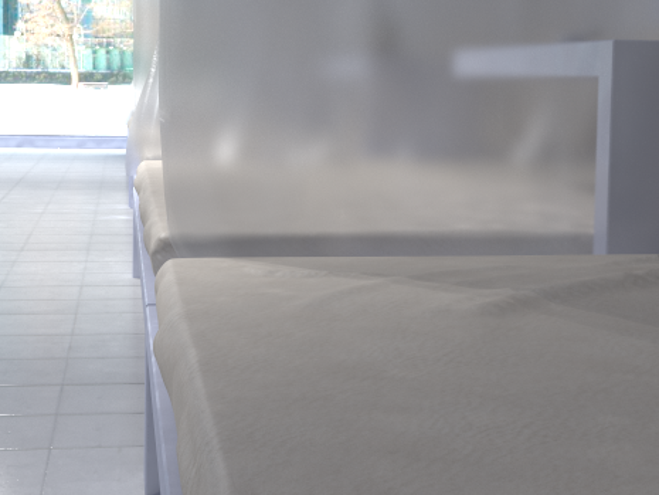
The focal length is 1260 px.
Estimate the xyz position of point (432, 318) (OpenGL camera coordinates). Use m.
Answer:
(0.11, -0.08, -1.40)

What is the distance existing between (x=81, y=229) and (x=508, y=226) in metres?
3.62

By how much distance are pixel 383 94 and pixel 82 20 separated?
11274 mm

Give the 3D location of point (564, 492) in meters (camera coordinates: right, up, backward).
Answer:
(0.15, -0.16, -0.84)

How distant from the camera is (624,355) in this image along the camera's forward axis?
127cm

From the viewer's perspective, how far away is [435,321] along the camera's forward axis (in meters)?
1.39

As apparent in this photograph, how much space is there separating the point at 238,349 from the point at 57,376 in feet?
5.43

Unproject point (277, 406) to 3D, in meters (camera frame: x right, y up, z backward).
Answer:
(-0.04, -0.13, -1.05)

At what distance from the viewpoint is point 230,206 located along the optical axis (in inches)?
78.8

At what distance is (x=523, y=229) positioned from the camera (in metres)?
2.14

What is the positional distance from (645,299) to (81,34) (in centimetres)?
1187

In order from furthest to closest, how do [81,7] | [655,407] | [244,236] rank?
[81,7] → [244,236] → [655,407]

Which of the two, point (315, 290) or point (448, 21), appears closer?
point (315, 290)

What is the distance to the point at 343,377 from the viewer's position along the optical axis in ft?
3.79

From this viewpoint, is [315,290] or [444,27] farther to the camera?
[444,27]

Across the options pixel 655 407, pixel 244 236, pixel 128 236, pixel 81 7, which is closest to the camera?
pixel 655 407

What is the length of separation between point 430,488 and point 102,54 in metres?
12.5

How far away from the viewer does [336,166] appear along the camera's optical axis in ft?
6.80

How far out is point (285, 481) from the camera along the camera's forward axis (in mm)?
861

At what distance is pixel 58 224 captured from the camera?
562 centimetres

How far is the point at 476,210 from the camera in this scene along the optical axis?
7.03 feet

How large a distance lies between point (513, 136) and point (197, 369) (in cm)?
107
